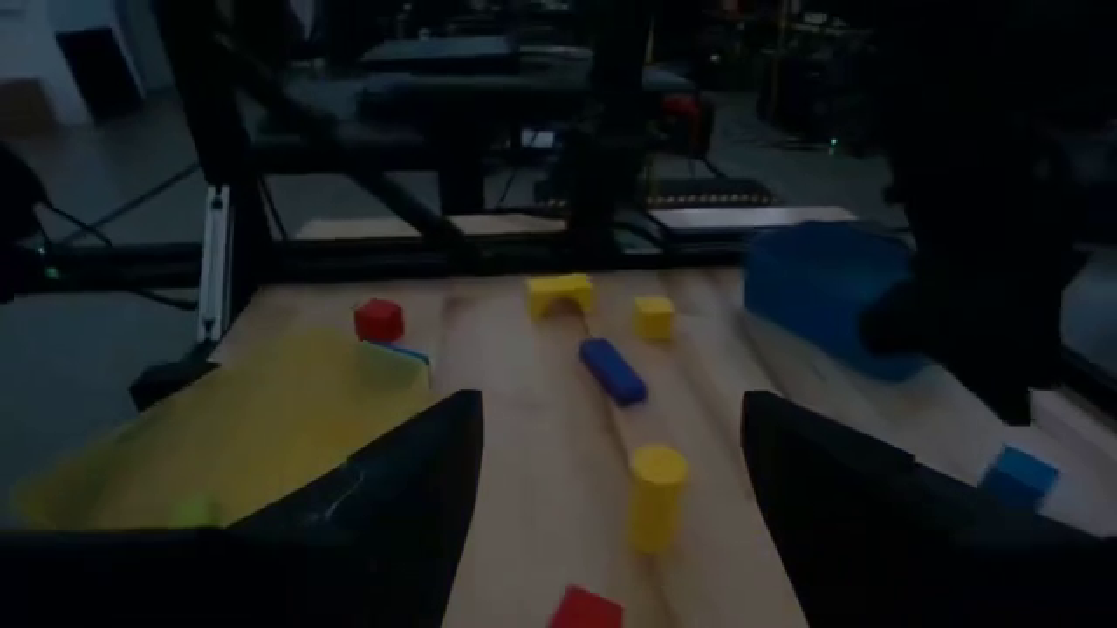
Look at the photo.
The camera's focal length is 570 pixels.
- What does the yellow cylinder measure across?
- 0.027 metres
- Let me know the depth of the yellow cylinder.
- 0.299 metres
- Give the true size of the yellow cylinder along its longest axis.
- 0.064 metres
